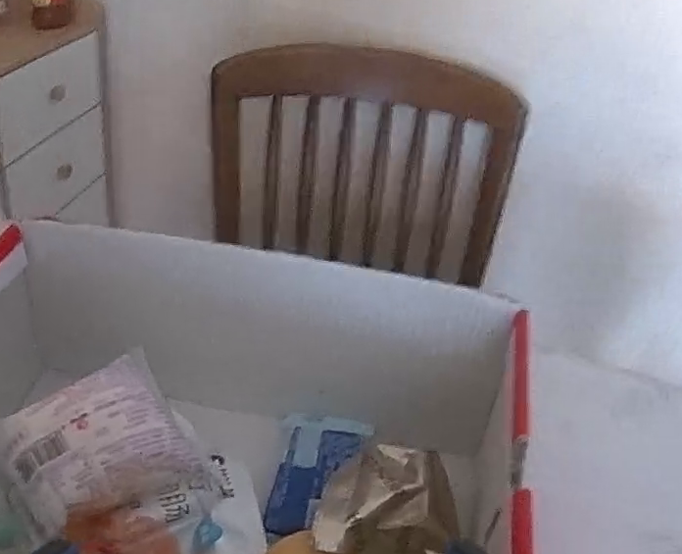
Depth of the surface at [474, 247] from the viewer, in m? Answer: ~1.124 m
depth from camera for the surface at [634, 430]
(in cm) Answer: ~45.0 cm
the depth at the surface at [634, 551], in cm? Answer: ~36.5 cm
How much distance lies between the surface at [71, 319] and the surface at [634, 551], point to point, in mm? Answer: ~350 mm
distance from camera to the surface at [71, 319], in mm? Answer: ~404 mm
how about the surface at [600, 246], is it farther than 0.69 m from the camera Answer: yes
